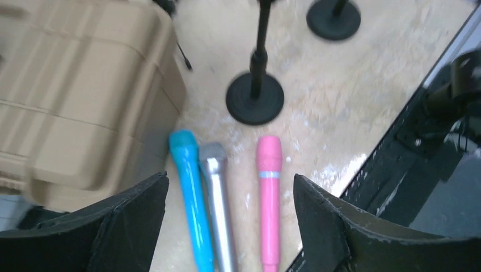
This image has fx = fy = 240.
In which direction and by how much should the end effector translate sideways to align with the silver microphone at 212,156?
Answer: Left: 42 millimeters
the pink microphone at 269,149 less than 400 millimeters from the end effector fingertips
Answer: Yes
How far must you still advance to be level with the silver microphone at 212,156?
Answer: 158 millimeters
